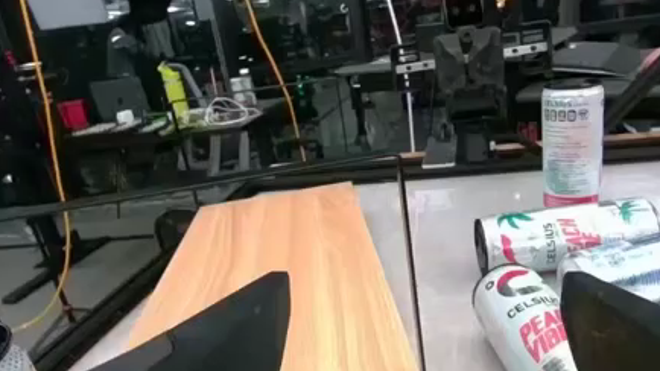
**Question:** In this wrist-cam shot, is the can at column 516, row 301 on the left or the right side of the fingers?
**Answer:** I'd say right.

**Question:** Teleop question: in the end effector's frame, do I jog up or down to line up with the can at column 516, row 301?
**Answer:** The gripper should go down.

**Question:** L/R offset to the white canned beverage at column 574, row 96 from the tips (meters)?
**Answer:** It comes to 0.173 meters right.

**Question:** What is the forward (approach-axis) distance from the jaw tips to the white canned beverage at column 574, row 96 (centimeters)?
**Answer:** About 37.0 centimeters.

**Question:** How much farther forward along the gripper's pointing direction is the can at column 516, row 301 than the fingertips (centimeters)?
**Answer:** 18.5 centimeters forward.

